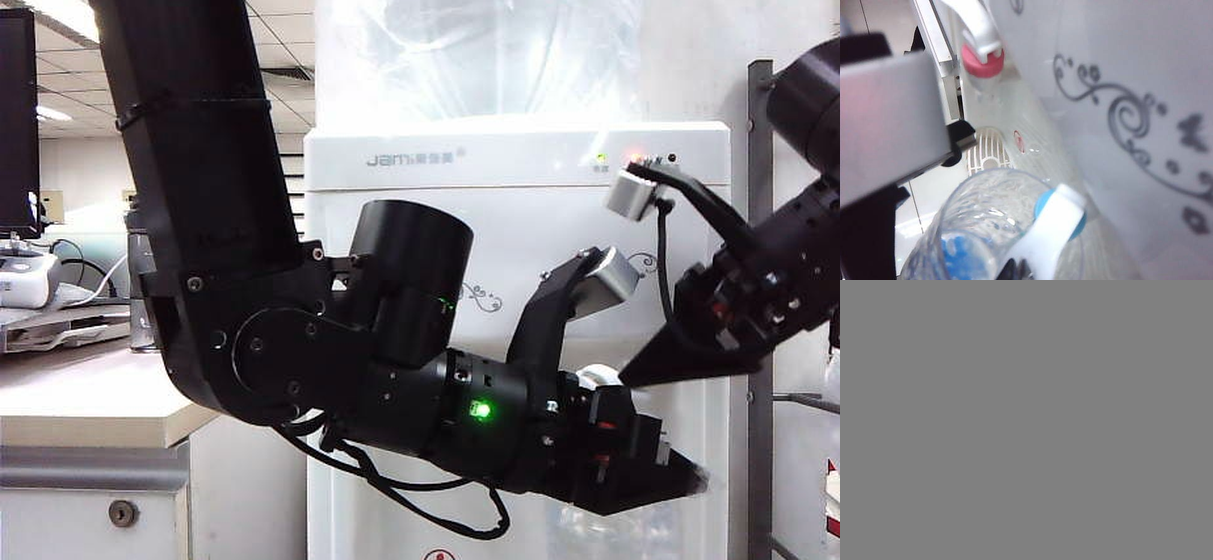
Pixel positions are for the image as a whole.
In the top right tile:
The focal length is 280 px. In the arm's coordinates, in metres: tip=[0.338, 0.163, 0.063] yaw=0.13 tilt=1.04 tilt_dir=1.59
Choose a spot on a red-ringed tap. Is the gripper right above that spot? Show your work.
Red-ringed tap: at (981, 65)
Going straight down, the gripper lands at: (1013, 262)
Offset right in the image ≈ -0.024 m
Offset up in the image ≈ 0.108 m
Image right, in the arm's axes = (cos(yaw), sin(yaw)) = (cos(0.13), sin(0.13)) = (0.992, 0.130)
Image up, in the arm's axes = (-sin(yaw), cos(yaw)) = (-0.130, 0.992)
Move = offset right × image right + offset up × image up = -0.024 × (0.992, 0.130) + 0.108 × (-0.130, 0.992) = (-0.038, 0.104) m
Target = tip + move = (0.338, 0.163) + (-0.038, 0.104) = (0.300, 0.267) m
Distance to move = √((-0.038)² + 0.104²) = 0.111 m
Lined up (within 0.02 m)? 0.111 ≥ 0.02, so no
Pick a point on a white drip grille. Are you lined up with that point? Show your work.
White drip grille: at (986, 151)
Going straight down, the gripper lands at: (1013, 262)
Offset right in the image ≈ -0.025 m
Offset up in the image ≈ 0.154 m
Image right, in the arm's axes = (cos(yaw), sin(yaw)) = (cos(0.13), sin(0.13)) = (0.992, 0.130)
Image up, in the arm's axes = (-sin(yaw), cos(yaw)) = (-0.130, 0.992)
Move = offset right × image right + offset up × image up = -0.025 × (0.992, 0.130) + 0.154 × (-0.130, 0.992) = (-0.045, 0.150) m
Target = tip + move = (0.338, 0.163) + (-0.045, 0.150) = (0.293, 0.313) m
Distance to move = √((-0.045)² + 0.150²) = 0.157 m
Lined up (within 0.02 m)? 0.157 ≥ 0.02, so no
